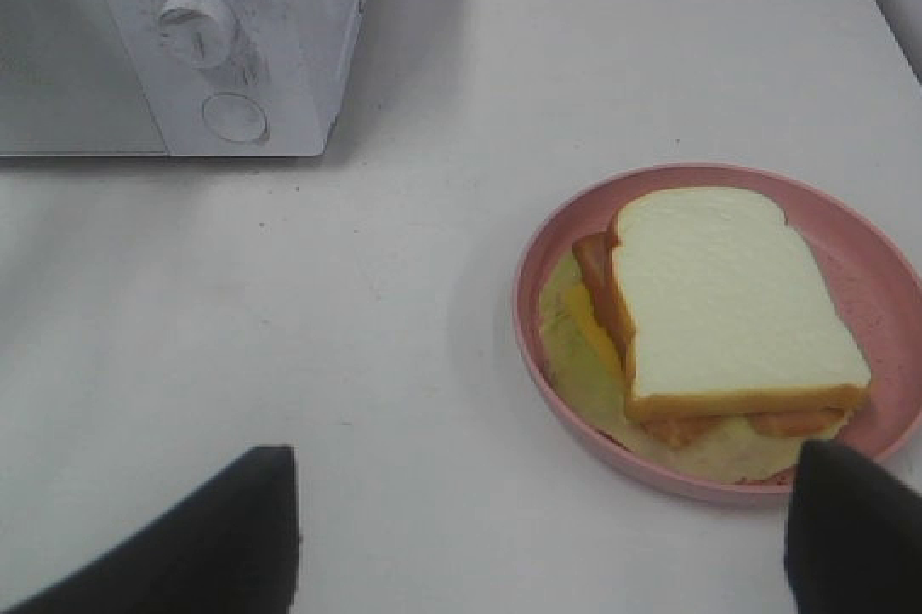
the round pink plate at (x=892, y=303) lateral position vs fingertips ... right by 18.9 centimeters
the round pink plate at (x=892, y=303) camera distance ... 44.7 centimeters
